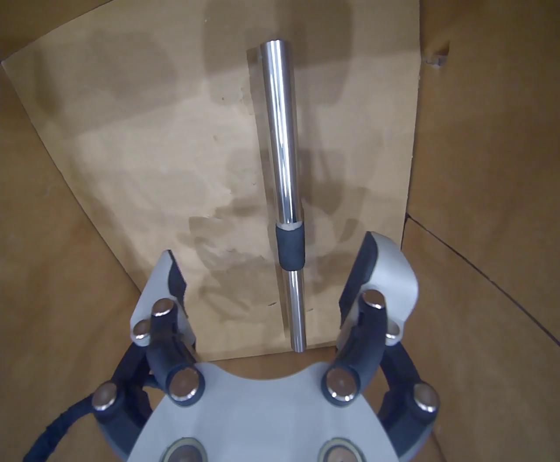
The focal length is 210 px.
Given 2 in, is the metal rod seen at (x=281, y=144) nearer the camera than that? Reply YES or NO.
NO.
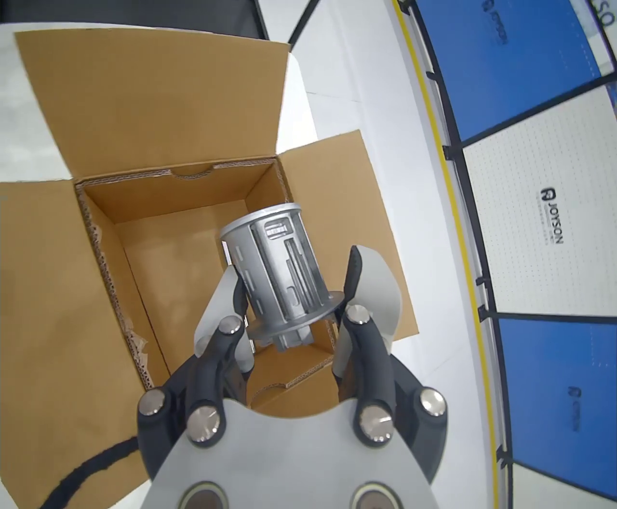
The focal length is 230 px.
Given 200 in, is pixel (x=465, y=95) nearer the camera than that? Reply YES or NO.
YES.
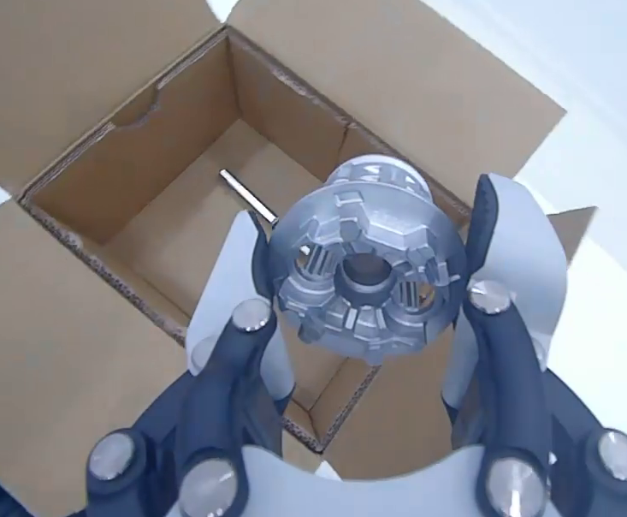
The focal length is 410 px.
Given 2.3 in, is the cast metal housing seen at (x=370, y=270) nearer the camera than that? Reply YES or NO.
NO.
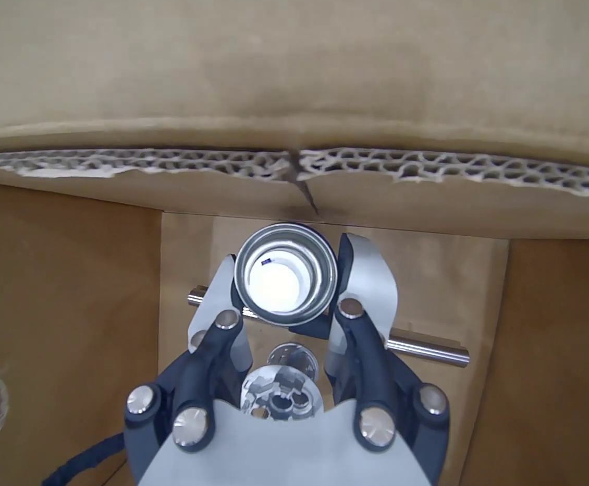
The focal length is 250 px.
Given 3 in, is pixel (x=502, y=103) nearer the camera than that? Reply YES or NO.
YES.
